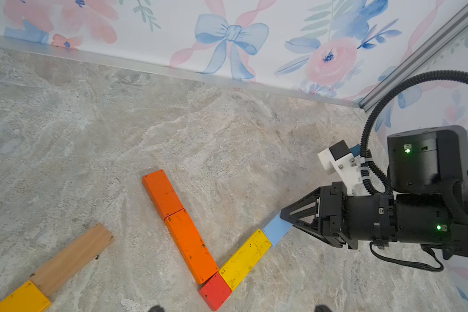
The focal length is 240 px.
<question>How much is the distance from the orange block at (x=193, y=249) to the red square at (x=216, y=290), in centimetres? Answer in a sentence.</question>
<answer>distance from the orange block at (x=193, y=249) to the red square at (x=216, y=290) is roughly 5.5 cm</answer>
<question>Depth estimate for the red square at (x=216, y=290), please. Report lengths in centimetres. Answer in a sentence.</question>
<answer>Seen from the camera, the red square at (x=216, y=290) lies at a depth of 29.3 cm.</answer>
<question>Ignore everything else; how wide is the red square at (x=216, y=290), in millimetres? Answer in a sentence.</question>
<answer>The width across the red square at (x=216, y=290) works out to 31 mm.</answer>
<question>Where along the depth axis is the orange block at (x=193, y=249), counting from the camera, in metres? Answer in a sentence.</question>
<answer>The distance between the lens and the orange block at (x=193, y=249) is 0.302 m.</answer>
